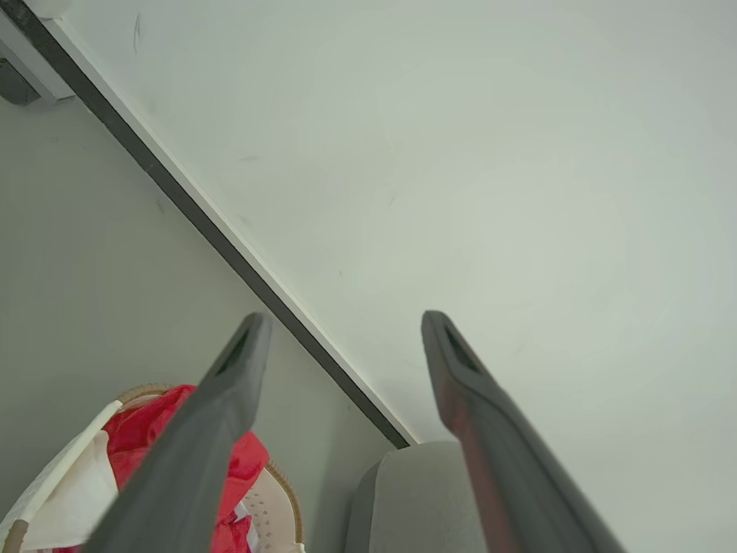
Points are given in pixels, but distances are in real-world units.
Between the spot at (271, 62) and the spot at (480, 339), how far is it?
~668 mm.

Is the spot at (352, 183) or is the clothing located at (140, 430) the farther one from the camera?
The spot at (352, 183).

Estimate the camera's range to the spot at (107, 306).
~525 mm.

